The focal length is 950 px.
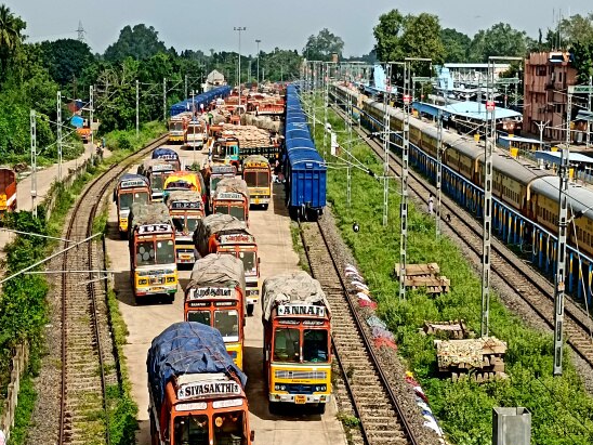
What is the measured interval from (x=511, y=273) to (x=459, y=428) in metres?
18.8

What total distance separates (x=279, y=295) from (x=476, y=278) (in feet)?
58.4

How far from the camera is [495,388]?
26625 millimetres

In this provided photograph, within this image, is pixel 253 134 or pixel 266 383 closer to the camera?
pixel 266 383

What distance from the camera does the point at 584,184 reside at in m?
51.4

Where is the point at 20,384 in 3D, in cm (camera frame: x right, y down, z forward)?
(-786, 461, 2662)

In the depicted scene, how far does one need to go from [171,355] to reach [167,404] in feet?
6.09

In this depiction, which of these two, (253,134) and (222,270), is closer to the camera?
(222,270)

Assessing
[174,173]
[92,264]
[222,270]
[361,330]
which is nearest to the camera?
[222,270]

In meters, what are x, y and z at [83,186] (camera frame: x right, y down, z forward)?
(-15.00, -2.52, 66.35)

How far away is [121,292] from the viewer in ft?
124

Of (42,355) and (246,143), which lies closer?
(42,355)

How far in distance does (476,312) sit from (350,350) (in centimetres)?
605

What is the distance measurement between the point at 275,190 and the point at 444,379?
38.5 metres

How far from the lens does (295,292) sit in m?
24.0

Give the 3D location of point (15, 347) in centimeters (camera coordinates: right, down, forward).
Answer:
(-851, 377, 2840)

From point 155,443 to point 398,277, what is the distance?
20.0m

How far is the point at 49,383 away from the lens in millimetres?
27494

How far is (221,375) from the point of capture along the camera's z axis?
18155 millimetres

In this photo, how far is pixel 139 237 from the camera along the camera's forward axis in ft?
112

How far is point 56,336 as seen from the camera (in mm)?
32379

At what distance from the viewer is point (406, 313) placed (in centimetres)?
3348

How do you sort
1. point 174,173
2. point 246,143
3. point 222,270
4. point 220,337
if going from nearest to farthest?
point 220,337 < point 222,270 < point 174,173 < point 246,143
